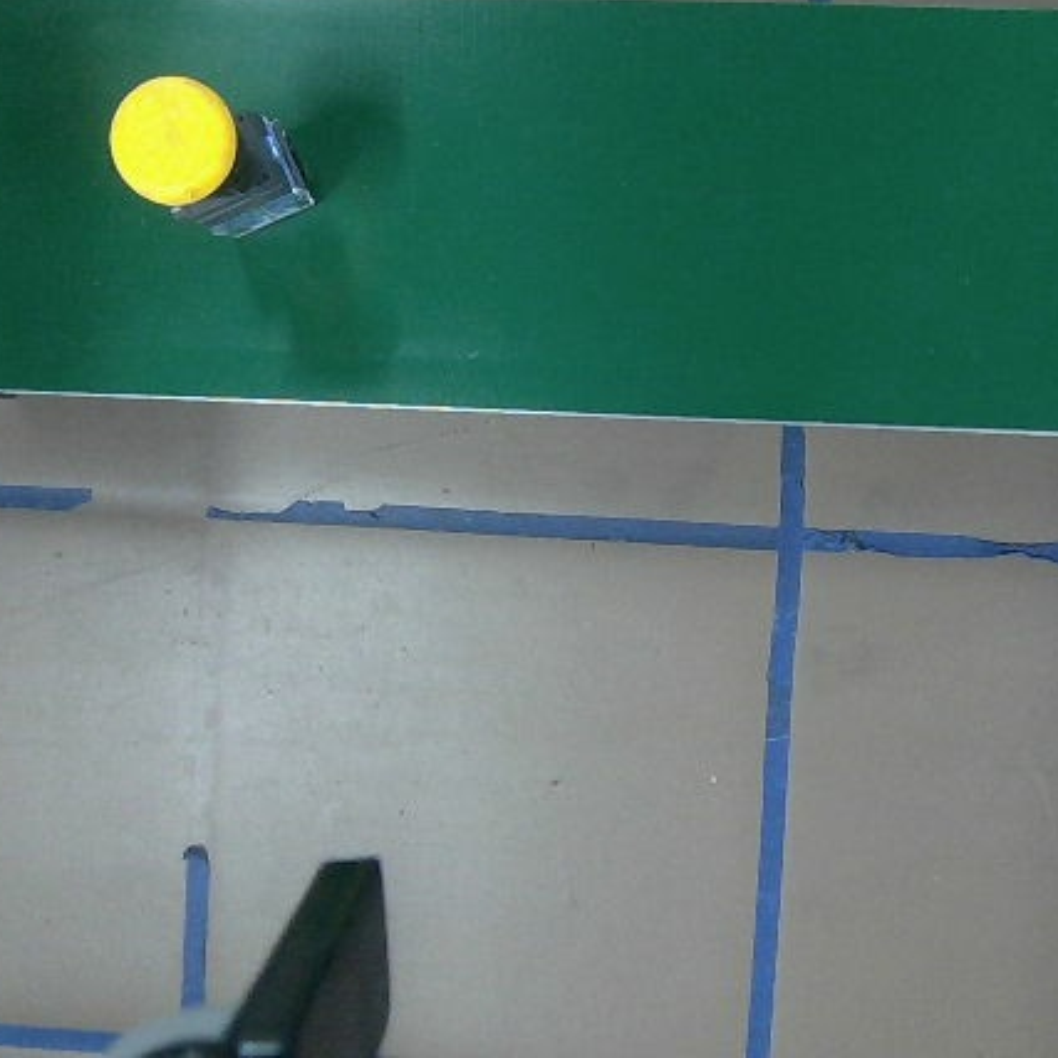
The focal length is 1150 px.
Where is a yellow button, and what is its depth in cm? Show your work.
Position in the image: (172, 135)
Endpoints: (110, 141), (236, 141)
Span in pixels = 236 - 110 = 126 px
True span: about 3.8 cm
Distance from the camera = focal length * true span / span in pixels = 1150 * 3.8 / 126 = 34.7 cm
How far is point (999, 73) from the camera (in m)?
0.398
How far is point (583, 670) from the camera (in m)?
0.484
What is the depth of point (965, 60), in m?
0.399
